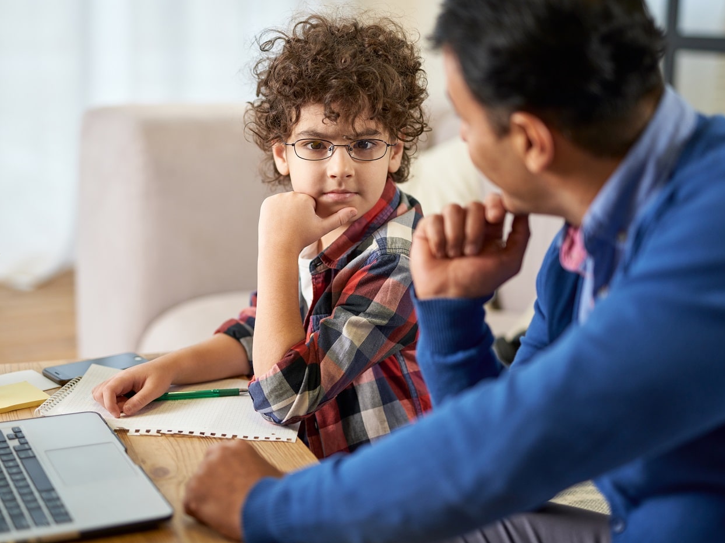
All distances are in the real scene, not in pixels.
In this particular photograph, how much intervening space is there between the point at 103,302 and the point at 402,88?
138cm

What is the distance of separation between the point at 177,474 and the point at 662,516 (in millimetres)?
468

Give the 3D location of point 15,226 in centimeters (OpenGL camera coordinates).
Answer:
(-154, 20, -379)

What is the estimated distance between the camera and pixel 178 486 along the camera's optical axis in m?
0.86

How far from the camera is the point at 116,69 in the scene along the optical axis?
392 cm

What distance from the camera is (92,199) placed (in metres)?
2.43

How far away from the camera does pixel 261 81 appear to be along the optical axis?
4.66 ft

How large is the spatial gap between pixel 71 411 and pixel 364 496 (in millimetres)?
521

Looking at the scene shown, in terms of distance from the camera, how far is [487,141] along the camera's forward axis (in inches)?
30.1

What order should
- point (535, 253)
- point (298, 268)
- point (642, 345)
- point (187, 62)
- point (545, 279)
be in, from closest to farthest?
point (642, 345) < point (545, 279) < point (298, 268) < point (535, 253) < point (187, 62)

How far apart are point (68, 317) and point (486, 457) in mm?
3118

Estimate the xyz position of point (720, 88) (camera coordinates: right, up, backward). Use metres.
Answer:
(1.43, 0.73, -3.51)

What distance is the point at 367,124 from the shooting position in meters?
1.25

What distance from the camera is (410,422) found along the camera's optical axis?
120 centimetres

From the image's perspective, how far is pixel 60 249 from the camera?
388cm

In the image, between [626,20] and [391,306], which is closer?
[626,20]

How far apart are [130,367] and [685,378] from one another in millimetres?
743

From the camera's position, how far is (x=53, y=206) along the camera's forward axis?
12.7ft

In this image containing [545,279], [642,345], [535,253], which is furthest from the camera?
[535,253]

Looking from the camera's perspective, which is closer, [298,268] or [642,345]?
[642,345]

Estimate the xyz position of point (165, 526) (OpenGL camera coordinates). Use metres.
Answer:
(-0.18, -0.23, -0.77)

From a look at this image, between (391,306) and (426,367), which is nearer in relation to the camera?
(426,367)

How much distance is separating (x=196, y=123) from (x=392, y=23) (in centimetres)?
100
